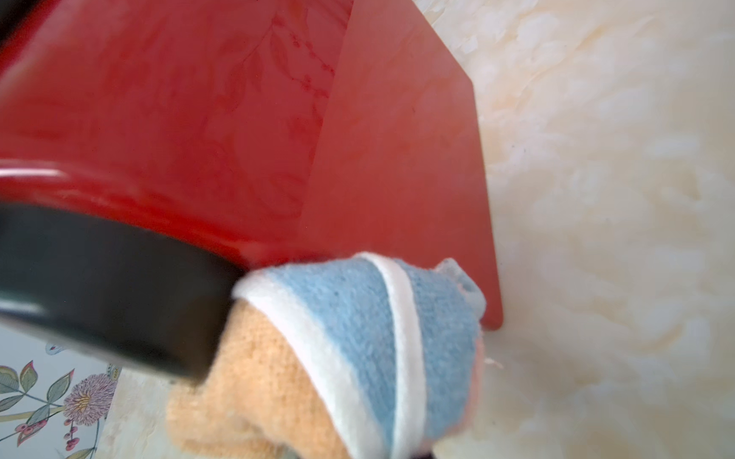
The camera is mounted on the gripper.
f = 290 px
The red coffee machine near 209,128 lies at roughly 65mm from the camera.
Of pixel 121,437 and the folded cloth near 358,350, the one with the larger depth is pixel 121,437.
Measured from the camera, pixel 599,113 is 164mm away.
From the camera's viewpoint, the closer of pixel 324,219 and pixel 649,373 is pixel 324,219.
